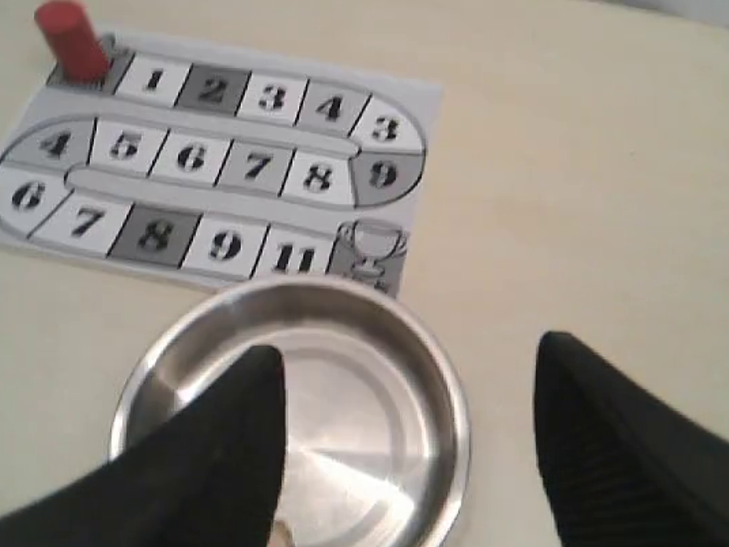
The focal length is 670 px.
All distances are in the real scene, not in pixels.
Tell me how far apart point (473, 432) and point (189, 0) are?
1.379ft

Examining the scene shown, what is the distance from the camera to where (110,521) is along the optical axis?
0.066 m

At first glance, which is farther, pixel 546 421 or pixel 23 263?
pixel 23 263

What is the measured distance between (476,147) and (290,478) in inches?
10.47

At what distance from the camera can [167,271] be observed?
43.7 centimetres

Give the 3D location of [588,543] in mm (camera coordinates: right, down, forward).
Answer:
(31, 38, 97)

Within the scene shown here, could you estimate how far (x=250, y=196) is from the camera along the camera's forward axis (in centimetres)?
46.6

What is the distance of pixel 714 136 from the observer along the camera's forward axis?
50.3 centimetres

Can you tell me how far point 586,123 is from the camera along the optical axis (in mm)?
507

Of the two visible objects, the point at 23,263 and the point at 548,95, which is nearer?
the point at 23,263

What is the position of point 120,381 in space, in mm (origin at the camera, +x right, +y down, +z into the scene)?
(-142, 62, 402)

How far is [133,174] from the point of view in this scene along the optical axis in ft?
1.552

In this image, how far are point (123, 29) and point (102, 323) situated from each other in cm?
26.3

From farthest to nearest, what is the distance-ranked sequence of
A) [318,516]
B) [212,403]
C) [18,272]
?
[18,272] → [318,516] → [212,403]

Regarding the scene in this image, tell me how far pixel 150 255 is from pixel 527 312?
0.808 feet

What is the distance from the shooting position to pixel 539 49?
544 millimetres

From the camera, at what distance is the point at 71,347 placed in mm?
412

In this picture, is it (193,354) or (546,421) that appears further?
(193,354)

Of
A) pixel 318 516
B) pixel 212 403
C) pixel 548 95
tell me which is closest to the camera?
pixel 212 403

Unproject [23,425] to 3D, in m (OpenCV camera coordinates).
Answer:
(-0.190, 0.084, 0.390)

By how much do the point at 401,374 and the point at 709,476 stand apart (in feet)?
1.082

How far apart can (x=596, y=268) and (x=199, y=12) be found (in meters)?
0.380

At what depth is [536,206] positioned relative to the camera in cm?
46.8
